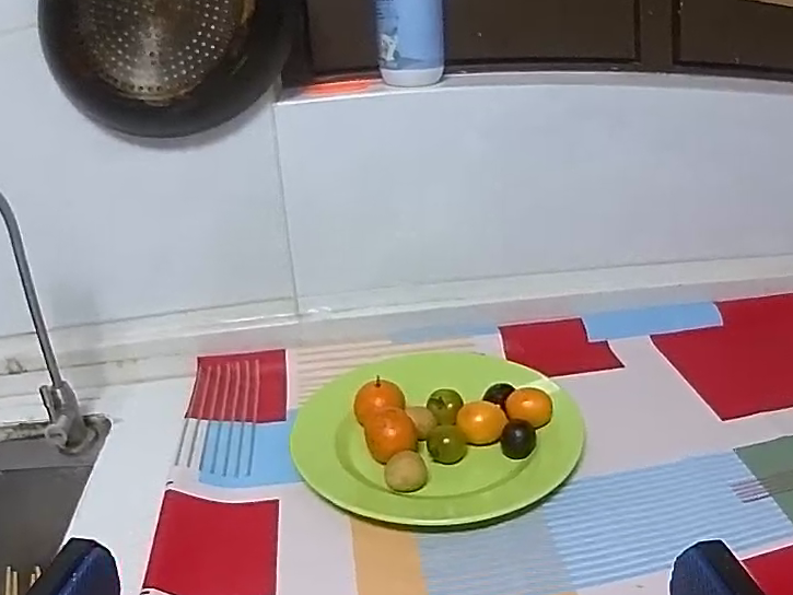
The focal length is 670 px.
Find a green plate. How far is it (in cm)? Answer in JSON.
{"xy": [485, 488], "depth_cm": 44.8}
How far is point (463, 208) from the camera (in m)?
0.60
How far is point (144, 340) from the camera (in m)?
0.62
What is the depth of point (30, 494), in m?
0.54
